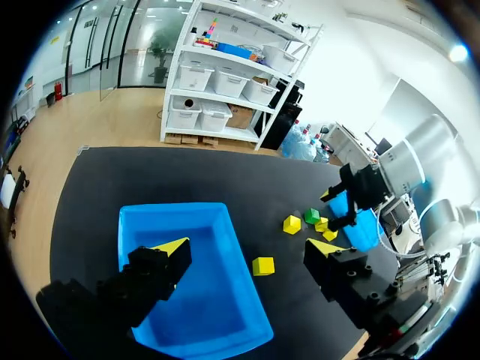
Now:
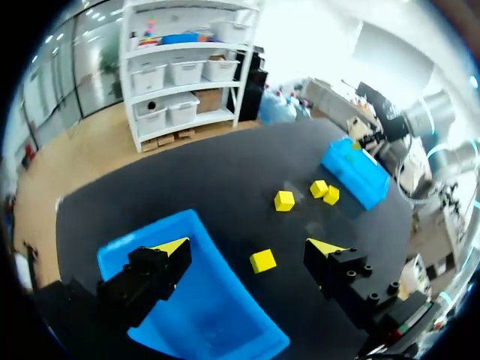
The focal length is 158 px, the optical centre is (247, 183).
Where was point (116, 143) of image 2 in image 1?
[142, 124]
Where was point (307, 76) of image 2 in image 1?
[335, 121]
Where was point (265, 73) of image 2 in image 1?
[299, 109]
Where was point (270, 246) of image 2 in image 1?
[273, 256]
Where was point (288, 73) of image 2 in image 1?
[319, 114]
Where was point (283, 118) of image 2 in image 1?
[303, 156]
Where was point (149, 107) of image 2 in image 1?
[186, 104]
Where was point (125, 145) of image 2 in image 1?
[150, 129]
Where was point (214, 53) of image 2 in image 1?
[259, 75]
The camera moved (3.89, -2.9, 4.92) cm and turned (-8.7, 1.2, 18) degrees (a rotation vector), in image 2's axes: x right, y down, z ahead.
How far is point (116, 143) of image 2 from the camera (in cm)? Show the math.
Match in image 1: (142, 124)
Lens distortion: too large to triangulate
Depth by eye ≈ 125.6 cm
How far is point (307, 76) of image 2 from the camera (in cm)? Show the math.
Match in image 1: (335, 121)
Lens distortion: too large to triangulate
Depth by eye ≈ 233.1 cm
